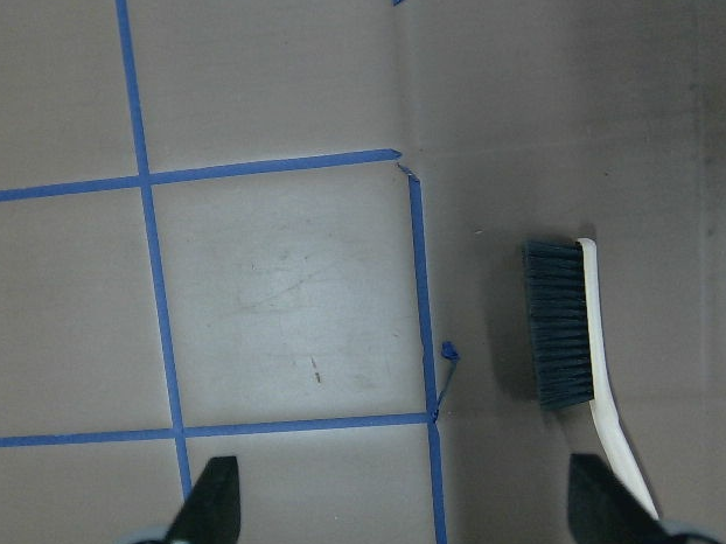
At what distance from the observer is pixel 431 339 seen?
48.5 centimetres

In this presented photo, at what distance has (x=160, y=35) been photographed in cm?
47.1

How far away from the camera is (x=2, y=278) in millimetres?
510

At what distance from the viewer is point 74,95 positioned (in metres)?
0.48

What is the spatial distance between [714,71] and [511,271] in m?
0.23

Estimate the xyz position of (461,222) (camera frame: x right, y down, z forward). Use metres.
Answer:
(0.086, -0.043, 0.471)

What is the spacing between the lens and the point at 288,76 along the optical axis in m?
0.47

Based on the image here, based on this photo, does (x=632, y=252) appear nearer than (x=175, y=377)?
Yes

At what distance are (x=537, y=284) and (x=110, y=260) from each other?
38.2cm

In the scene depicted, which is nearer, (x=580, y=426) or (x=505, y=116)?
(x=505, y=116)

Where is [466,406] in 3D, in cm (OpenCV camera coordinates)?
(9.4, 12.2, 49.1)

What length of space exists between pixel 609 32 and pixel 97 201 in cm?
46.6

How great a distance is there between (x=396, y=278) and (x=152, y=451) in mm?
287

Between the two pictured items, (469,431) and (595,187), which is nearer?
(595,187)

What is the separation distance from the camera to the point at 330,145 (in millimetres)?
471

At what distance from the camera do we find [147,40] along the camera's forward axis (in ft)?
1.55

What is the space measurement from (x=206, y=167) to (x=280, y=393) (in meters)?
0.22

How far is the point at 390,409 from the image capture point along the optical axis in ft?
1.63

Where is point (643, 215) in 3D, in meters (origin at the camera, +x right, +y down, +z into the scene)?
(0.238, -0.048, 0.458)

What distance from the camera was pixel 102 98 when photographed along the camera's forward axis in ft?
1.58

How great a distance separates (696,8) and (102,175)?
0.52 metres
